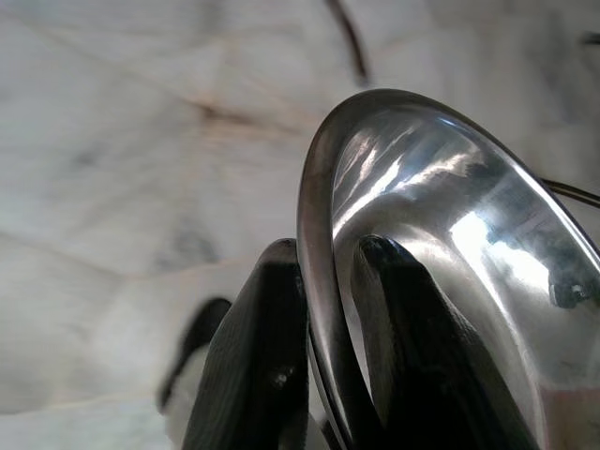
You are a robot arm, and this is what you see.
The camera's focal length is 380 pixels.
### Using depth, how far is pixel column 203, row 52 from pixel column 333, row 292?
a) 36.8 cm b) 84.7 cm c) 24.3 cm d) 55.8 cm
b) 84.7 cm

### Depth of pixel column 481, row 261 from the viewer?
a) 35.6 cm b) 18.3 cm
b) 18.3 cm

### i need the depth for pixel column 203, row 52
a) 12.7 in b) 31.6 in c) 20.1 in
b) 31.6 in

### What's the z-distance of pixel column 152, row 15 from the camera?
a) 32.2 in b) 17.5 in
a) 32.2 in

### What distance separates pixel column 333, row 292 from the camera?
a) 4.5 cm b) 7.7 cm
b) 7.7 cm

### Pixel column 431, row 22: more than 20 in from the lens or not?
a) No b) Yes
b) Yes

